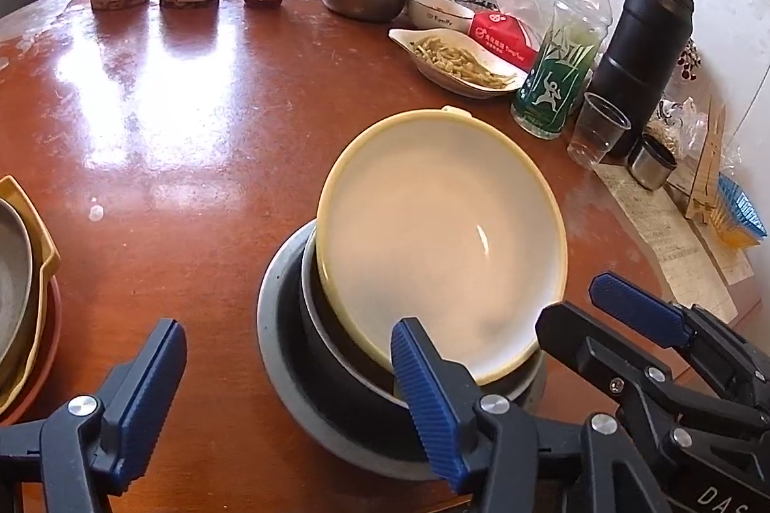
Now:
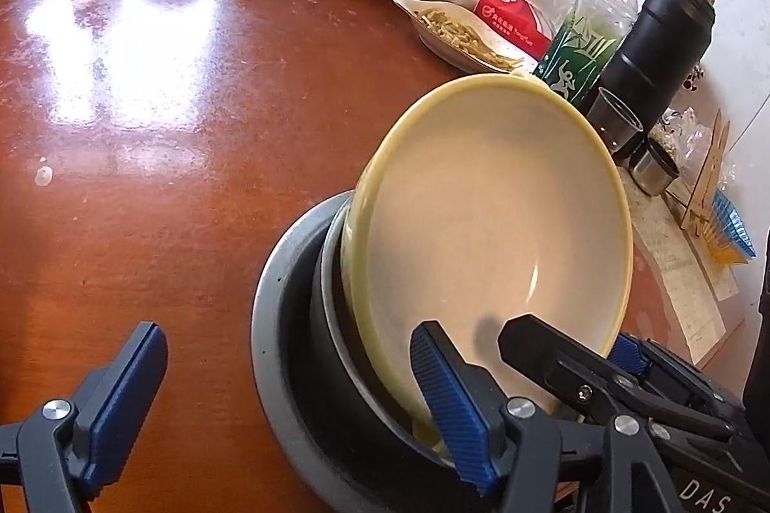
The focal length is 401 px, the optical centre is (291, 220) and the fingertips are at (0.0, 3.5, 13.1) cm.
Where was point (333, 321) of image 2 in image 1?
[314, 313]
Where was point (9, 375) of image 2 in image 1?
[77, 362]
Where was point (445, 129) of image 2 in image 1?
[388, 159]
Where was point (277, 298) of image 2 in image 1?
[275, 292]
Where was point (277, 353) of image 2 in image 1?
[277, 338]
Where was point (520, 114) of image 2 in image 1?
[450, 140]
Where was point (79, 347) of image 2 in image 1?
[133, 340]
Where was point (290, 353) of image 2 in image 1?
[290, 337]
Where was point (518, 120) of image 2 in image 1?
[450, 144]
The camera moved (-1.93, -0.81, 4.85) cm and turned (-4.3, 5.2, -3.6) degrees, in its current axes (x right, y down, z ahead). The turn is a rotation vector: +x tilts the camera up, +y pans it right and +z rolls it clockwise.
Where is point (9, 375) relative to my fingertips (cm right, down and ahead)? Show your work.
In image 1: (77, 362)
Lens distortion: too large to triangulate
Depth by eye ≈ 12.2 cm
Right of the camera ≈ -11.3 cm
Down from the camera ≈ 6.2 cm
From the fingertips = (right, down, depth) - fingertips = (-11.3, 6.2, 12.2) - (0.0, 3.5, 13.1) = (-11.3, 2.7, -0.9) cm
Between the fingers? no
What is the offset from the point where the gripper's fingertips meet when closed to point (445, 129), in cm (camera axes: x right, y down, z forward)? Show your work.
In image 1: (388, 159)
Lens distortion: too large to triangulate
Depth by eye ≈ 11.8 cm
Right of the camera ≈ 4.9 cm
Down from the camera ≈ -2.9 cm
From the fingertips = (right, down, depth) - fingertips = (4.9, -2.9, 11.8) - (0.0, 3.5, 13.1) = (4.9, -6.4, -1.3) cm
Between the fingers? no
